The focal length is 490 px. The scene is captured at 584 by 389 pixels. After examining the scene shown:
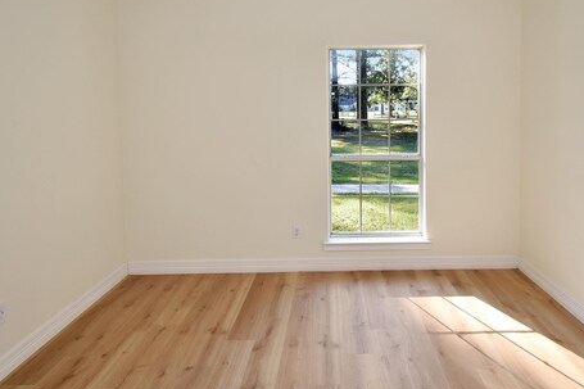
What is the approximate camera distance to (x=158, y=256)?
4.54 metres

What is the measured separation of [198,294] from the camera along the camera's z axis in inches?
158

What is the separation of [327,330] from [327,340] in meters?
0.15

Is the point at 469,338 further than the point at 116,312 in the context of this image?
No

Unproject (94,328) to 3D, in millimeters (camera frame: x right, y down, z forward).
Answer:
(-1314, 888, 3454)

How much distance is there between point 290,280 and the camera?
4.27 meters

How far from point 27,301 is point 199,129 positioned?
6.26ft

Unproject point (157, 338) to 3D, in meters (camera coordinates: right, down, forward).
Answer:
(-0.85, 0.91, 3.24)

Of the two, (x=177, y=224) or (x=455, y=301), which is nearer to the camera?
(x=455, y=301)

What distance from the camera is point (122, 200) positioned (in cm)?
446

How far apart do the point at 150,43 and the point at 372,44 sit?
1.91 m

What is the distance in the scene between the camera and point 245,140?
4363 millimetres

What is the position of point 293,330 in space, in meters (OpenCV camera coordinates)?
(0.01, 0.89, 3.28)

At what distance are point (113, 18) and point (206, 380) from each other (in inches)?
122

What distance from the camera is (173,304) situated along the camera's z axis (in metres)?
3.81

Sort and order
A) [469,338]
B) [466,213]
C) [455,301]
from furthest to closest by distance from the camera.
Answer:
[466,213] → [455,301] → [469,338]

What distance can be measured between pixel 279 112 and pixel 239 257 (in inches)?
52.9

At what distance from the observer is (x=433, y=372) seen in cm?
266

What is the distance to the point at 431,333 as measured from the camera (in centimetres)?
315

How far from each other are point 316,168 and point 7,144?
2.34m

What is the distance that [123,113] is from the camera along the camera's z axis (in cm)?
439

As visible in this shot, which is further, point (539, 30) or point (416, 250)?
point (416, 250)

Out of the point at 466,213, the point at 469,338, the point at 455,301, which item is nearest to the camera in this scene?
the point at 469,338
